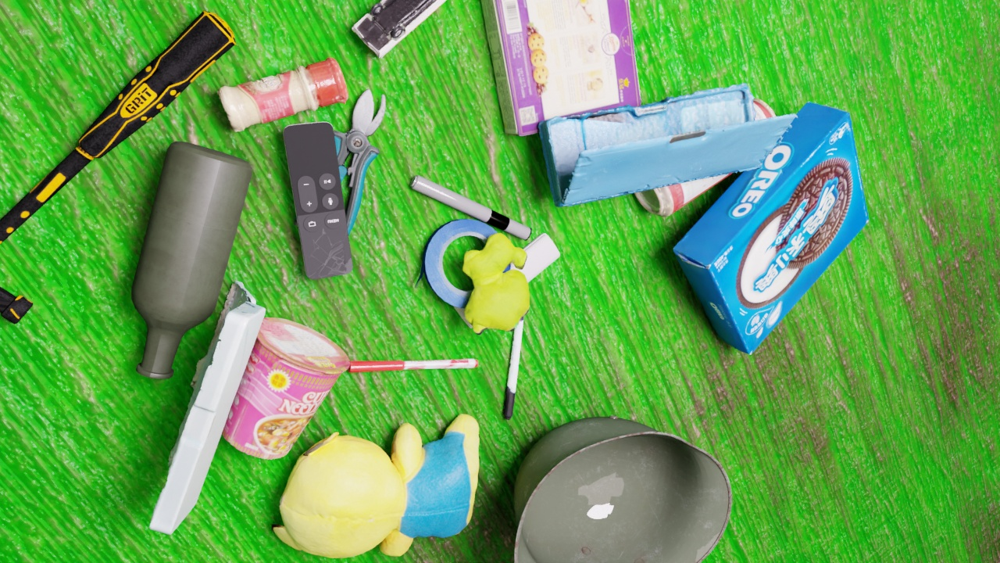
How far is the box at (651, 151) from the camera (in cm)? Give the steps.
Opposite edges: (545, 164), (795, 117)
True size across the line of sight ≈ 24.9 cm
Size in the image = √((795 - 545)² + (164 - 117)²) = 254 px
Focal length ≈ 720 px
Distance = focal length · true size / size in the image = 720 · 24.9 / 254 = 70.6 cm
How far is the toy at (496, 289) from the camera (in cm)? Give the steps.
Opposite edges: (498, 232), (503, 330)
True size across the line of sight ≈ 10.0 cm
Size in the image = √((503 - 498)² + (330 - 232)²) = 98 px
Distance = focal length · true size / size in the image = 720 · 10.0 / 98 = 73.5 cm
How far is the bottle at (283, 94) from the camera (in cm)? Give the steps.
Opposite edges: (225, 111), (344, 77)
True size across the line of sight ≈ 11.1 cm
Size in the image = √((344 - 225)² + (111 - 77)²) = 124 px
Distance = focal length · true size / size in the image = 720 · 11.1 / 124 = 64.5 cm
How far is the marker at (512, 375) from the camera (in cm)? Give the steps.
Opposite edges: (520, 320), (506, 419)
True size across the line of sight ≈ 11.3 cm
Size in the image = √((520 - 506)² + (419 - 320)²) = 100 px
Distance = focal length · true size / size in the image = 720 · 11.3 / 100 = 81.4 cm
